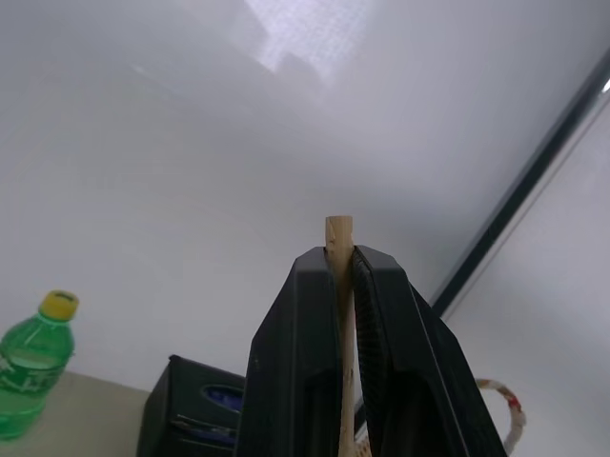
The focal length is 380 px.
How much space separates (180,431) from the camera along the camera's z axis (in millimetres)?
448

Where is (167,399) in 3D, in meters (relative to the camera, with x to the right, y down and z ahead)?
(-0.173, 0.215, 0.473)

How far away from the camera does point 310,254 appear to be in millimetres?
94

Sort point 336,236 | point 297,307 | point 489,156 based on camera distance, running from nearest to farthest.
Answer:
point 297,307, point 336,236, point 489,156

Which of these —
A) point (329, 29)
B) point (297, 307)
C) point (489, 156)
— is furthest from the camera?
point (489, 156)

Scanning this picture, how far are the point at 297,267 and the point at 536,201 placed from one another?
33.75 inches

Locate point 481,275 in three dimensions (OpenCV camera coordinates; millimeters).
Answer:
(376, 97, 793)

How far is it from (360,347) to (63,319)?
0.436 metres

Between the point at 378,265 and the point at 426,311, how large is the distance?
0.015 m

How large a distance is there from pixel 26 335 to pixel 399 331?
46.7 centimetres

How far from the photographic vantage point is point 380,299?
7.0cm

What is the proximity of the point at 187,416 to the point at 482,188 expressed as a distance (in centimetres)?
69.0

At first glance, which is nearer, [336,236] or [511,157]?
[336,236]

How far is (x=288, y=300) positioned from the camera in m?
0.073

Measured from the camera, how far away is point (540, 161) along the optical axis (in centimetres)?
79.5

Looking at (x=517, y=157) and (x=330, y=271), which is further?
(x=517, y=157)

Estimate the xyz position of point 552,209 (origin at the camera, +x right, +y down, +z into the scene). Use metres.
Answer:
(0.525, -0.042, 0.788)

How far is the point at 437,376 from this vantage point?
0.197 feet

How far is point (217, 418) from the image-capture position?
1.553 ft

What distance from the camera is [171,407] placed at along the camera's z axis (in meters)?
0.459

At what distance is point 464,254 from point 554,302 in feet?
0.813

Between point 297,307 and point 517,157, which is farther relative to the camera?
point 517,157

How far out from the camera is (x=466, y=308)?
0.803 metres
